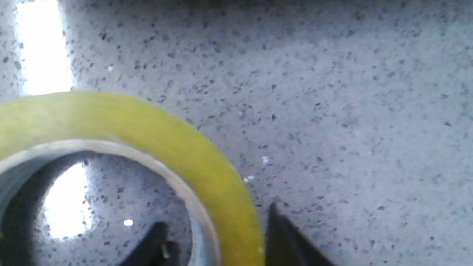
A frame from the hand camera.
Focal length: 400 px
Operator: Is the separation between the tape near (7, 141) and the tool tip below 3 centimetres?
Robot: no
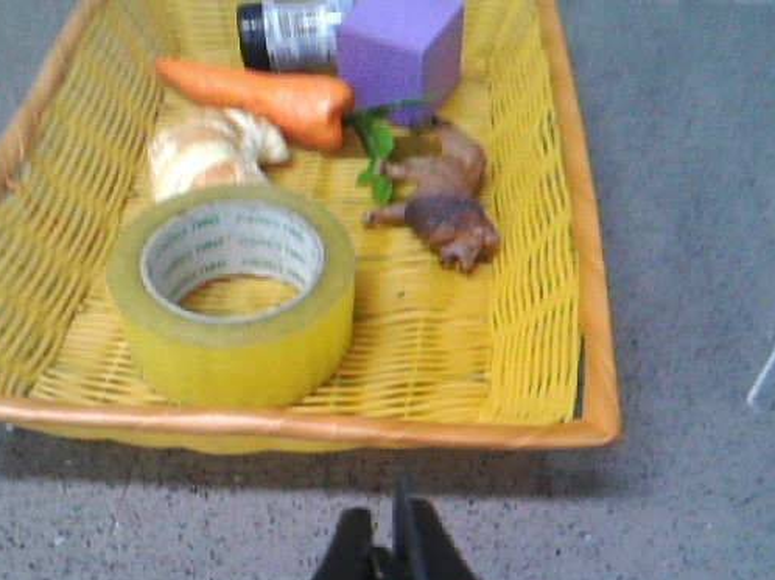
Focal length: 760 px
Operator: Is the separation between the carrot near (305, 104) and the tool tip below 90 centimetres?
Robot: yes
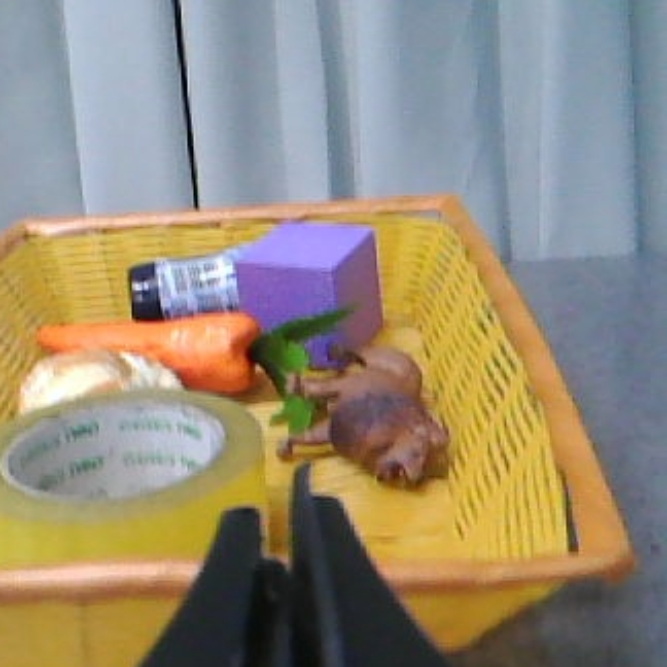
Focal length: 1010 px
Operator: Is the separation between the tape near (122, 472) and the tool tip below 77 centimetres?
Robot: yes
